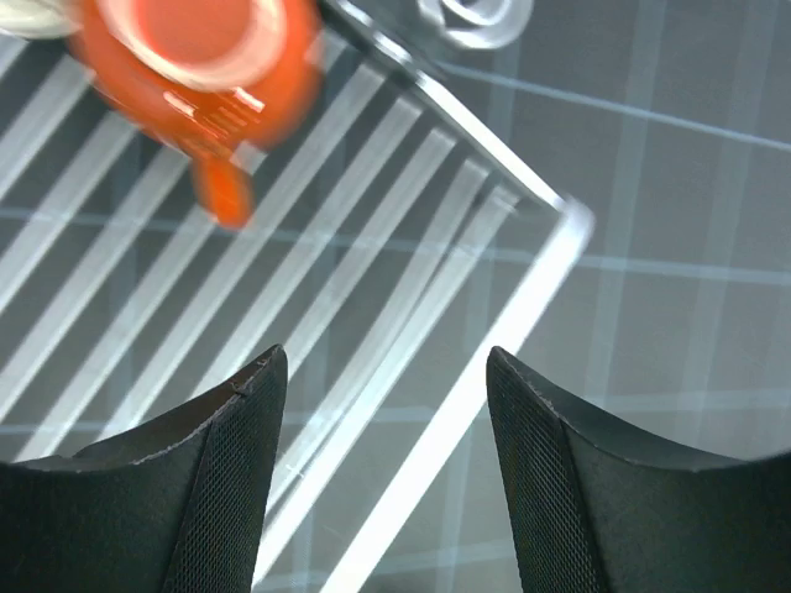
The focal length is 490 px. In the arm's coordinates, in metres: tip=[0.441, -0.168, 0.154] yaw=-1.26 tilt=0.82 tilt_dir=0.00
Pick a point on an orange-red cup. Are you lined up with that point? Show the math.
Orange-red cup: at (213, 74)
Going straight down, the gripper lands at: (312, 304)
Gap right in the picture ≈ -0.049 m
Gap up in the picture ≈ 0.090 m
Picture right, in the arm's axes = (cos(yaw), sin(yaw)) = (cos(-1.26), sin(-1.26)) = (0.306, -0.952)
Picture up, in the arm's axes = (-sin(yaw), cos(yaw)) = (0.952, 0.306)
Move = gap right × picture right + gap up × picture up = -0.049 × (0.306, -0.952) + 0.090 × (0.952, 0.306) = (0.071, 0.074) m
New position = tip + move = (0.441, -0.168) + (0.071, 0.074) = (0.512, -0.094) m
Length of the move = √(0.071² + 0.074²) = 0.103 m
Lined up (within 0.02 m)? 0.103 ≥ 0.02, so no
